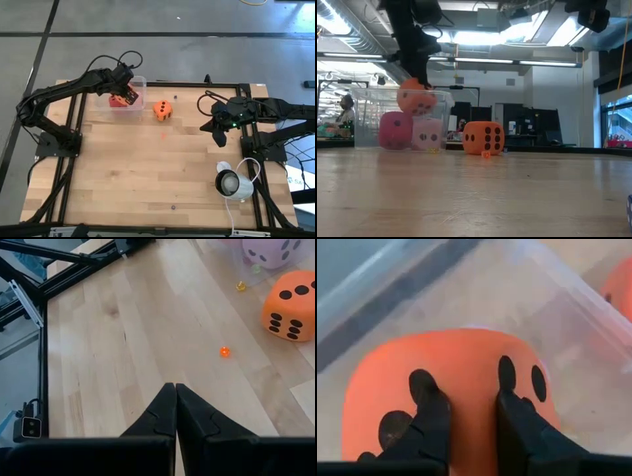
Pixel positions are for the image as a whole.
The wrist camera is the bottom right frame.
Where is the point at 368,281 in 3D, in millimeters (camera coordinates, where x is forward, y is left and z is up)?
(159, 60, 43)

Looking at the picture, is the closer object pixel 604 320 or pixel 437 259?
pixel 604 320

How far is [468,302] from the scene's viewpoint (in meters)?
0.306

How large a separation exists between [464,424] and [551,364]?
223 millimetres

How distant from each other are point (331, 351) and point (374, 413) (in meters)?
0.214

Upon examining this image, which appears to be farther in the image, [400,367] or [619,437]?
[619,437]

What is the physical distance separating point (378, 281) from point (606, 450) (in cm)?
25.0

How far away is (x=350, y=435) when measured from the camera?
11.9 centimetres

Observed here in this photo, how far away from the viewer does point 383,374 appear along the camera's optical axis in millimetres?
109

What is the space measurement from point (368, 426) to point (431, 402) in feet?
0.122

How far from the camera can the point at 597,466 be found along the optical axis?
3.9 centimetres

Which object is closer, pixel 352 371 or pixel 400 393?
pixel 400 393

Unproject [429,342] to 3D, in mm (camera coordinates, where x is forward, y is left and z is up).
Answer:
(103, 16, 5)

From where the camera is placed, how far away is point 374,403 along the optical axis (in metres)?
0.112

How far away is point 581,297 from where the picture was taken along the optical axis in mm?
156

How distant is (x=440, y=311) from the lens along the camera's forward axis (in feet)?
0.994

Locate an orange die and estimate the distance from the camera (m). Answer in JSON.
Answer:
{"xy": [452, 370], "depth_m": 0.098}

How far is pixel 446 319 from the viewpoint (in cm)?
30.1
